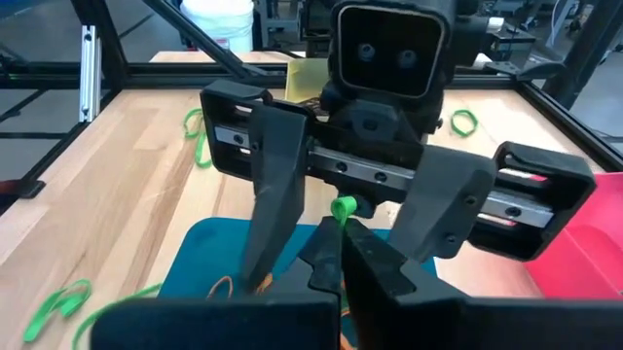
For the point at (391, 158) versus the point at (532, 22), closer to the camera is the point at (391, 158).
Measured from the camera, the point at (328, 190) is 38 centimeters away.
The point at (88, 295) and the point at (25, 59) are 56 centimeters apart.
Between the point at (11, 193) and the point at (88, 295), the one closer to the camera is the point at (88, 295).
